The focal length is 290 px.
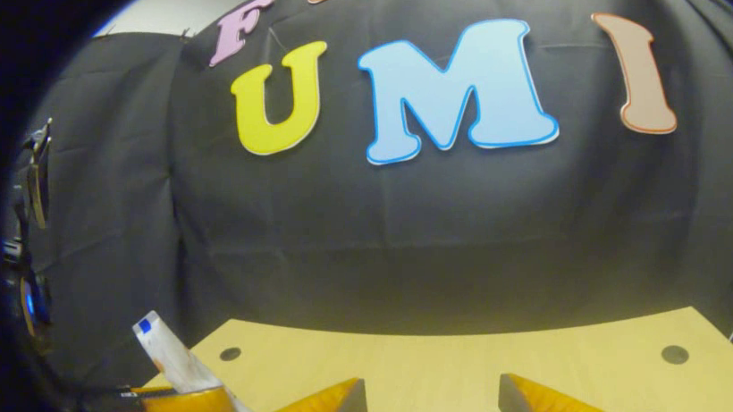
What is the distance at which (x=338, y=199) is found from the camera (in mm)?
620

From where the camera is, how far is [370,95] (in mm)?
574

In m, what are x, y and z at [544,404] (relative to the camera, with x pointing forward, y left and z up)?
(0.075, -0.071, -0.094)

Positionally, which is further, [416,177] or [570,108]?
[416,177]

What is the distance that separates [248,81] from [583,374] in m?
1.06

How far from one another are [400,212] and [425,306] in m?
0.22

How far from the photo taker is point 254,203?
729mm

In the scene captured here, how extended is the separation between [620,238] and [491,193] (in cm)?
26.1

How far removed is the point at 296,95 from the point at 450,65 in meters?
0.38

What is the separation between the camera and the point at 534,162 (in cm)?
41.5

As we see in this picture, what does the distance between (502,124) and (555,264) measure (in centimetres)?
29.7

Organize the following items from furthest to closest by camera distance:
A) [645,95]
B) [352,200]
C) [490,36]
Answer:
[352,200] > [490,36] > [645,95]

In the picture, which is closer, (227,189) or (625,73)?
(625,73)

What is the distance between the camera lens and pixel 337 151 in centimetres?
61.6

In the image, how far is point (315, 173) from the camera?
25.35 inches

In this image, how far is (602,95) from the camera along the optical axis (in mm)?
329

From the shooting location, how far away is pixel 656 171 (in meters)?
0.30

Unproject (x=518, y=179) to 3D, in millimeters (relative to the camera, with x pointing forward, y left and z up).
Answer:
(435, -251, 59)

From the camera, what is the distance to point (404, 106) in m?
0.54

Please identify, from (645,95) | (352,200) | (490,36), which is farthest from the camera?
(352,200)

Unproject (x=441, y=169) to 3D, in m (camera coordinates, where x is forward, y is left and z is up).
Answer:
(0.507, -0.133, 0.078)

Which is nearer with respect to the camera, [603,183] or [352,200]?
[603,183]

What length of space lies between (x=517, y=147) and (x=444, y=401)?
47.0 centimetres
